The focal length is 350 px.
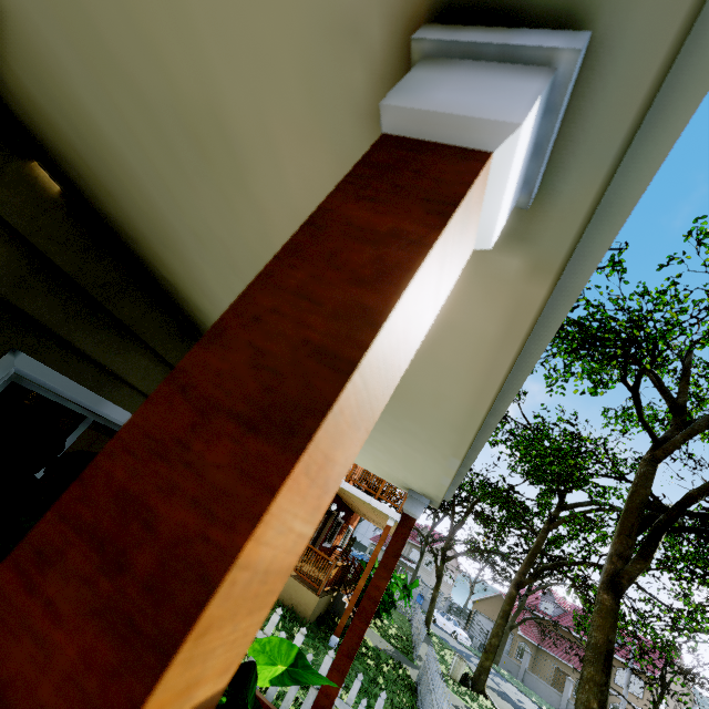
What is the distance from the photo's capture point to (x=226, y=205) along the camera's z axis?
106 cm

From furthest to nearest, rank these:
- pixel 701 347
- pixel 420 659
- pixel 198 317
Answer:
pixel 420 659 > pixel 701 347 > pixel 198 317

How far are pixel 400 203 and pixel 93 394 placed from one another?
232cm

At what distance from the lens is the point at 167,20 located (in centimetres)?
66

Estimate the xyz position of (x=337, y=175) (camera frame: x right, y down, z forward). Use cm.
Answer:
(-4, -38, 75)

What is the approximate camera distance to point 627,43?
1.28 feet

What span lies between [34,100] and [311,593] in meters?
11.6

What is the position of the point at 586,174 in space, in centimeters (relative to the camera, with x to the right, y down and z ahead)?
(33, -26, 51)

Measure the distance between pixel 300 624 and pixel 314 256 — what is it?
11617 mm

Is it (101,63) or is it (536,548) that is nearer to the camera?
(101,63)

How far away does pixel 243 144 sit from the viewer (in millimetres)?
820

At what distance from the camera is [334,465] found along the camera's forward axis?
29 centimetres

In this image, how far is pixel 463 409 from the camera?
4.36 feet

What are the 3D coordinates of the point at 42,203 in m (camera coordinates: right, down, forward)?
(-1.34, -0.65, 1.52)

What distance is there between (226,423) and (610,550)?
11108 mm

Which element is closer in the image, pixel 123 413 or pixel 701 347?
pixel 123 413

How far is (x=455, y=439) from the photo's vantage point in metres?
1.62

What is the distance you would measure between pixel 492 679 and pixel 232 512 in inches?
1297

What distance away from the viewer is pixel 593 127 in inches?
18.3

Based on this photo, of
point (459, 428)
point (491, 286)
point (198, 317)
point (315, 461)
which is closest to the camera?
point (315, 461)

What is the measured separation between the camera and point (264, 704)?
2.61 meters

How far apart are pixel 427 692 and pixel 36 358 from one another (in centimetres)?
1154

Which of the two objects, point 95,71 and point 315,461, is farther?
point 95,71
